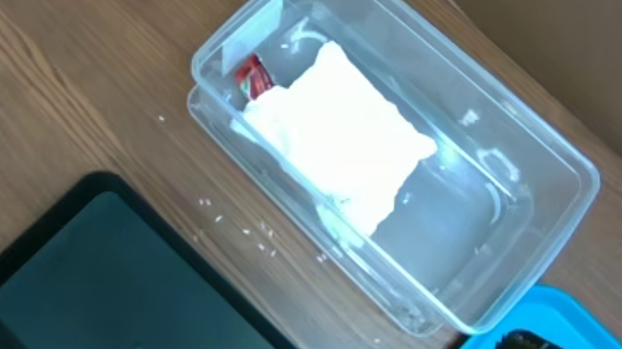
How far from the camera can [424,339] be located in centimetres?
53.1

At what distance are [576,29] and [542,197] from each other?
16.9cm

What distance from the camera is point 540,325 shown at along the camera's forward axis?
55.7 cm

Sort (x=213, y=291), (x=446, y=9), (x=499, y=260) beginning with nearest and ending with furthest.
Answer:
(x=213, y=291) → (x=499, y=260) → (x=446, y=9)

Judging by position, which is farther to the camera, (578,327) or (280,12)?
(578,327)

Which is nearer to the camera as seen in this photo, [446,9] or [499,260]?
[499,260]

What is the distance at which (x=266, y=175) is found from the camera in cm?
53.2

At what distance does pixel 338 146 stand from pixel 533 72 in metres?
0.253

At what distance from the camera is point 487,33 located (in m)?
0.656

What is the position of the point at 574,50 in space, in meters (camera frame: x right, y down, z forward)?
(0.257, -0.124, 0.587)

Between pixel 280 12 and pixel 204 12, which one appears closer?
pixel 280 12

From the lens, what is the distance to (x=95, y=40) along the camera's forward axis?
544 millimetres

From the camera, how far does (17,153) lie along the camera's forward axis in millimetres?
496

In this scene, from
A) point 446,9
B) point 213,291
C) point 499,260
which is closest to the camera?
point 213,291

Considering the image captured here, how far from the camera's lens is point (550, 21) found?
583mm

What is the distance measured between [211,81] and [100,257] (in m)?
0.190

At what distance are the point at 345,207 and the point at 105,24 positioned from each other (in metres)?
0.308

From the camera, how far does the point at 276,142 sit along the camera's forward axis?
1.704 feet

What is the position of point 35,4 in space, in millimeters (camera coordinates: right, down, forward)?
(-288, -179, 541)

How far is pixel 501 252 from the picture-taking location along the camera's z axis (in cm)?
55.2

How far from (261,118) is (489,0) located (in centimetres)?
29.3

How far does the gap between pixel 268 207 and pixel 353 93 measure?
0.144 meters

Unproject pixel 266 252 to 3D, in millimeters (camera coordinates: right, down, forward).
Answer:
(-43, 72, 521)
